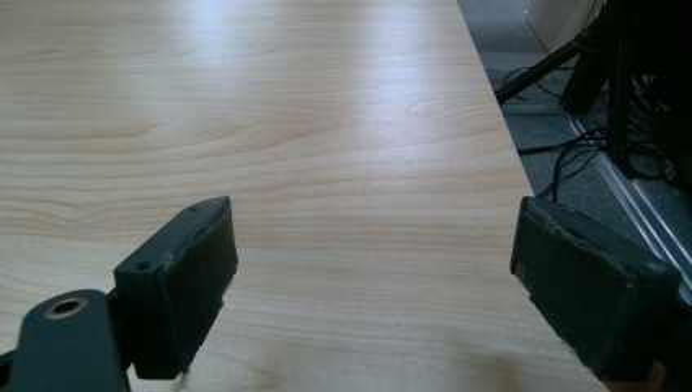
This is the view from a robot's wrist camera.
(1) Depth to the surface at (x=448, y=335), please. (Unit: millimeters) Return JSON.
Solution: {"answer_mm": 126}
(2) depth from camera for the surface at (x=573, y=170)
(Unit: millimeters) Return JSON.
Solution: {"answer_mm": 1244}
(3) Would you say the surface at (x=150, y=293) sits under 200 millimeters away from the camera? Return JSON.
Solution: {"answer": true}
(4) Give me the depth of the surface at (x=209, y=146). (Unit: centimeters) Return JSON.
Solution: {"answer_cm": 20}
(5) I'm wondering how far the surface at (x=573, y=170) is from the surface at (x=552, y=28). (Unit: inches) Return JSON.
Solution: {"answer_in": 28}
